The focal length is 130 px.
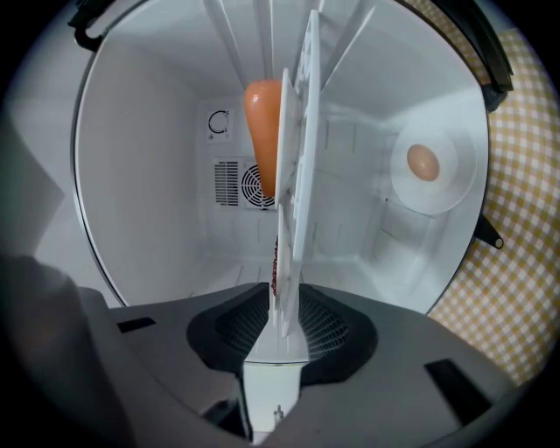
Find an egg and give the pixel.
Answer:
(422, 162)

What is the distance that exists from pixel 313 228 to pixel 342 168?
0.459 ft

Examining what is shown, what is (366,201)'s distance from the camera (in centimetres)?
26.1

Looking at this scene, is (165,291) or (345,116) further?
(345,116)

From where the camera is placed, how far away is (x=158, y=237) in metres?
0.150

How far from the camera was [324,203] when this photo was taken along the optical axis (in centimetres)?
26.6

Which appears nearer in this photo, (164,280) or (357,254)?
(164,280)

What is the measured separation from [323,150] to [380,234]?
21.1 centimetres

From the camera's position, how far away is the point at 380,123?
0.645 feet

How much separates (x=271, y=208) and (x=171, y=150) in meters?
0.205

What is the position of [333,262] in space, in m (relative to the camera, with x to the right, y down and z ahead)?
(0.130, 0.099, 0.311)

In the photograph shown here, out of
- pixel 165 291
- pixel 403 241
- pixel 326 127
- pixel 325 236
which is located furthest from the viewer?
pixel 325 236

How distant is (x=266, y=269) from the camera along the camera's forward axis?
28.2 cm

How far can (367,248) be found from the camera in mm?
278

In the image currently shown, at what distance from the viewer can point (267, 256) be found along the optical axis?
30.2cm

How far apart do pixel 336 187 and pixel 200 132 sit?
0.290 meters

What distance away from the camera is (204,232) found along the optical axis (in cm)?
26.2

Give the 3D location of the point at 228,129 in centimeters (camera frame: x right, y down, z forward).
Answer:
(-10.0, -17.4, 20.9)

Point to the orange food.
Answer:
(262, 122)
